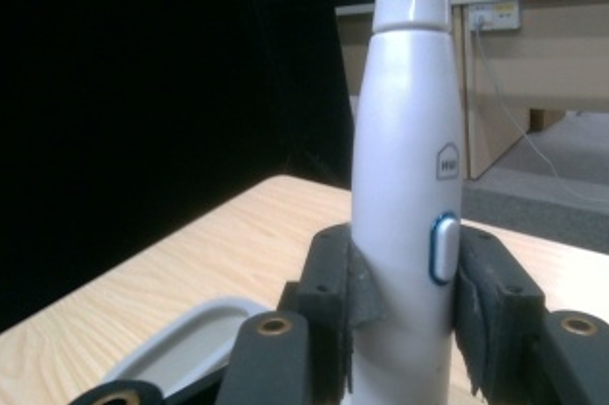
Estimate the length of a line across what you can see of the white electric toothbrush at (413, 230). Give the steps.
Physical span ≈ 2.3 cm
Endpoints: (352, 228), (458, 232)
Span in the image = sqrt((458 - 352)^2 + (232 - 228)^2) = 106 px
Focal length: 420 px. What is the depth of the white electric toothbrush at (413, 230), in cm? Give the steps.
Depth = focal length * physical span / span in the image = 420 * 2.3 / 106 = 9.1 cm
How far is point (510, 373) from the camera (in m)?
0.08
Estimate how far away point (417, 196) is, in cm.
8.6
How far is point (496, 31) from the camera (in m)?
1.34
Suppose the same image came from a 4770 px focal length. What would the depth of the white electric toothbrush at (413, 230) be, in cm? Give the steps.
Depth = focal length * physical span / span in the image = 4770 * 2.3 / 106 = 103.5 cm
